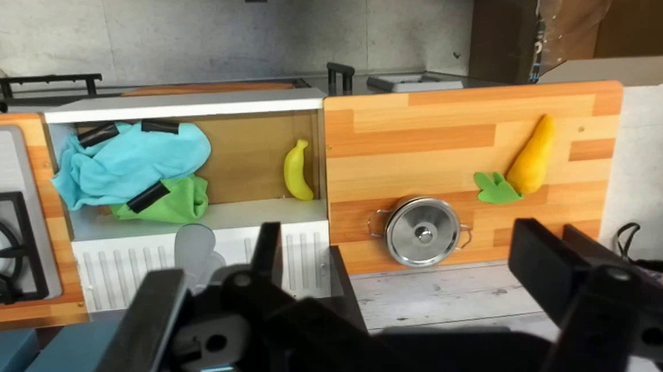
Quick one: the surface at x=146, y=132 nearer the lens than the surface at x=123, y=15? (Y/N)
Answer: Y.
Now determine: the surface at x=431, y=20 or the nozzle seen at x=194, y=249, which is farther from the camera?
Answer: The surface at x=431, y=20.
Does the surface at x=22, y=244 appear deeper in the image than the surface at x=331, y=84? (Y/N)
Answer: N.
